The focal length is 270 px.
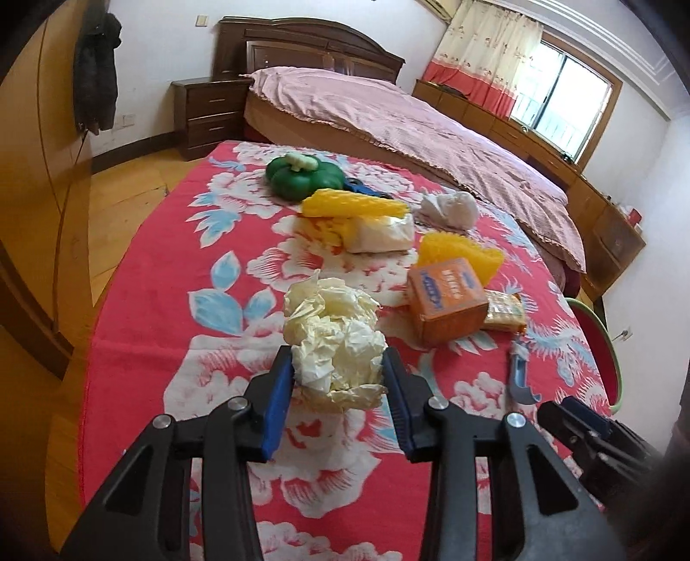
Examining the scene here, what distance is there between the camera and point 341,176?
1.002ft

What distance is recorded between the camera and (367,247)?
0.236 meters

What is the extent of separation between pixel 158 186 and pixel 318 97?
965 millimetres

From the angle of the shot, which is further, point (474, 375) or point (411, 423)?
point (474, 375)

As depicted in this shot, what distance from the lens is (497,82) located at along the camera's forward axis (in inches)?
81.67

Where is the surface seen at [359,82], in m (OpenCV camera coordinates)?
(0.140, -1.594, 1.637)

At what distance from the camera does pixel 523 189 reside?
2.701 ft

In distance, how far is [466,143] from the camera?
4.147 feet

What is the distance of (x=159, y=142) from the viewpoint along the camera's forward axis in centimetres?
131.4

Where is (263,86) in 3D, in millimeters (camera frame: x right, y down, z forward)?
(-464, -1170, 1191)

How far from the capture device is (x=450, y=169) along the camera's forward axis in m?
0.811

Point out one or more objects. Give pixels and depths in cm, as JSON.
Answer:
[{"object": "white wrapped pack", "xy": [380, 231], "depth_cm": 23.3}, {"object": "green pumpkin-shaped toy", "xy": [298, 175], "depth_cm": 26.6}, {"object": "red flowered tablecloth", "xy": [142, 302], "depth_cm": 15.4}, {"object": "crumpled cream paper ball", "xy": [334, 341], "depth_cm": 11.4}]

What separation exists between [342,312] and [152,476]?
0.106 meters

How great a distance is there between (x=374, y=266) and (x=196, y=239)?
0.163 meters

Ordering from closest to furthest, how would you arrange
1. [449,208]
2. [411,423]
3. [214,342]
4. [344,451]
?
[411,423]
[344,451]
[214,342]
[449,208]

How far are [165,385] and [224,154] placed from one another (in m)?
0.328

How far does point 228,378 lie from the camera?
142 millimetres

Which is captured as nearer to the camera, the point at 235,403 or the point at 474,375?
the point at 235,403
